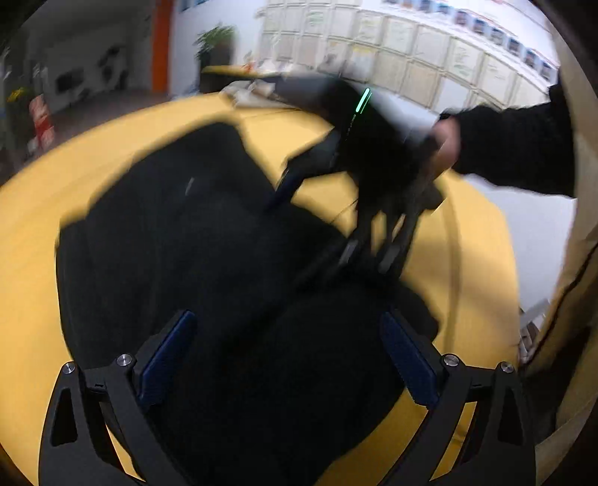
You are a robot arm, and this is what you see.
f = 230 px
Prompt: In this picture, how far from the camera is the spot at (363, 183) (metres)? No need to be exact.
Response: 0.18

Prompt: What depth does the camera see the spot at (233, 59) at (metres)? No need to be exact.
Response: 2.09

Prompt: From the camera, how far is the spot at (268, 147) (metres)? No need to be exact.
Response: 0.49

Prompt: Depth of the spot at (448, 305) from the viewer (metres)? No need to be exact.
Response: 0.26

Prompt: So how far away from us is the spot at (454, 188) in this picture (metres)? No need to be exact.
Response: 0.55

